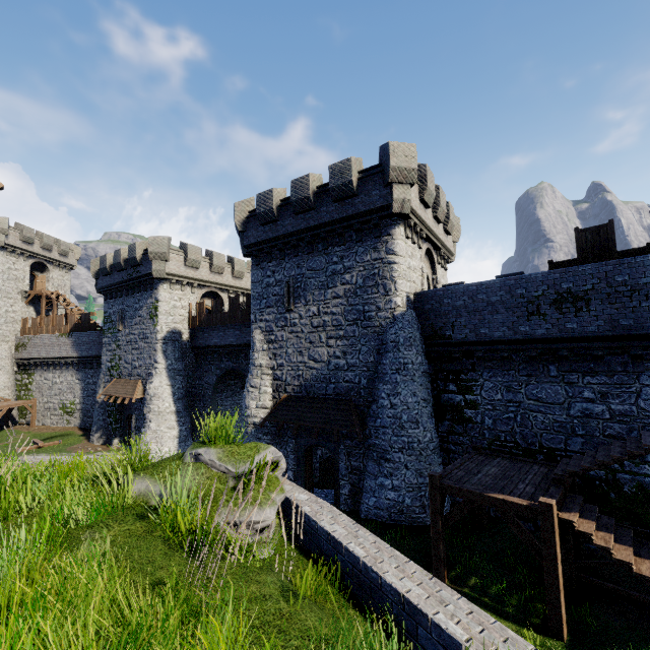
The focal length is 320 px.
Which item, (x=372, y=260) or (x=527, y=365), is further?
(x=372, y=260)

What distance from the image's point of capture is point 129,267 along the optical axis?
27.9 m

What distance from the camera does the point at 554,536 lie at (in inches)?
313

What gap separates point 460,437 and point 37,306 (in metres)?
50.0

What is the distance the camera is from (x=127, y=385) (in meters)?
27.2

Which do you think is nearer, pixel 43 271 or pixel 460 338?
pixel 460 338

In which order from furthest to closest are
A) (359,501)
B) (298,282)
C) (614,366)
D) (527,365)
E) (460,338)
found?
(298,282), (359,501), (460,338), (527,365), (614,366)

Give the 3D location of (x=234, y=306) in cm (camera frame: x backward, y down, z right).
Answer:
(-2488, -144, -696)

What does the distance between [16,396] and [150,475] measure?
45689 millimetres

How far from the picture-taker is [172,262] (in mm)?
26516

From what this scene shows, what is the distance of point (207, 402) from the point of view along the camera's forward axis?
27031mm

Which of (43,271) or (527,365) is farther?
(43,271)

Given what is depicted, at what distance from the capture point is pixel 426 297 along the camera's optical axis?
15820 mm

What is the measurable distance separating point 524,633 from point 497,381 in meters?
8.23

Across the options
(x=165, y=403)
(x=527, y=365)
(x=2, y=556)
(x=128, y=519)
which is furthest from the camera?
(x=165, y=403)

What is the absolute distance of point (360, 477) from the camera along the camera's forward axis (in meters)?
15.6

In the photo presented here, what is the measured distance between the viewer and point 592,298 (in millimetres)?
11523

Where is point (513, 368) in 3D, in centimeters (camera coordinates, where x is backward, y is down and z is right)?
(-1356, 180, 786)

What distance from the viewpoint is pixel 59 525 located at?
16.3ft

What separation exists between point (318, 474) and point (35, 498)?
49.8 feet

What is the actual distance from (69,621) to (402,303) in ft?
46.1

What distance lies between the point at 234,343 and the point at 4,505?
19719 millimetres

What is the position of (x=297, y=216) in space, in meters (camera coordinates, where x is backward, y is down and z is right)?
(-18.03, -6.00, -1.55)
